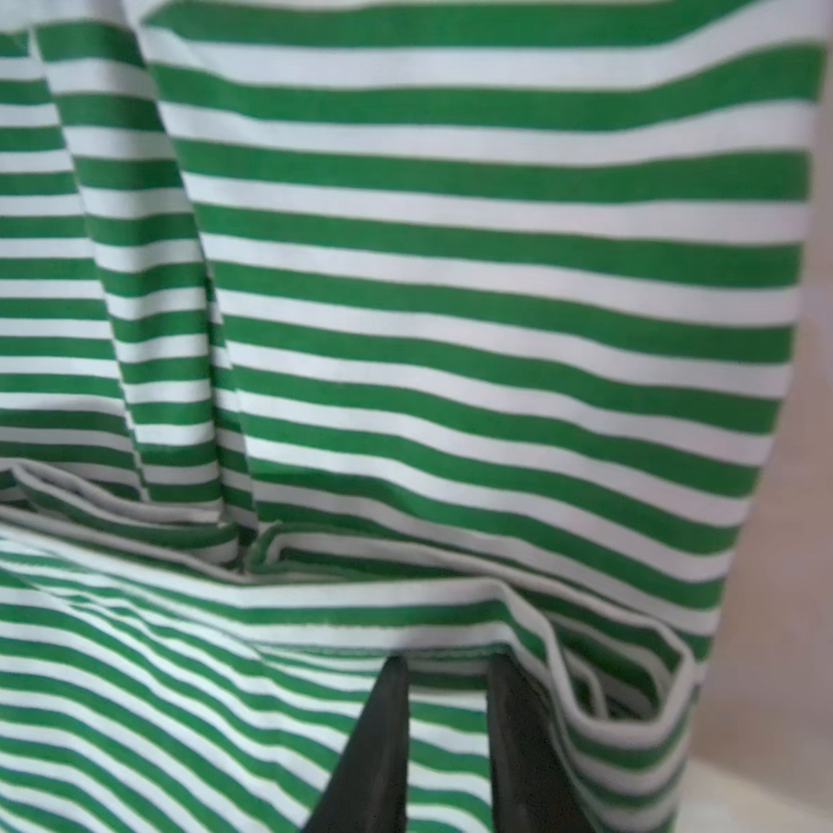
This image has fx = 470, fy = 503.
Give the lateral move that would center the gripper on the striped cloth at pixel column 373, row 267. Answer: 1.1 cm to the left
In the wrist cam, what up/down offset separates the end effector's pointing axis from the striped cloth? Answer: 7.3 cm up
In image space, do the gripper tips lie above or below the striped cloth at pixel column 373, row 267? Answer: below
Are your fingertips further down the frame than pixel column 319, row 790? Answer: no
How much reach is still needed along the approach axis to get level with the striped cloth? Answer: about 2.1 cm
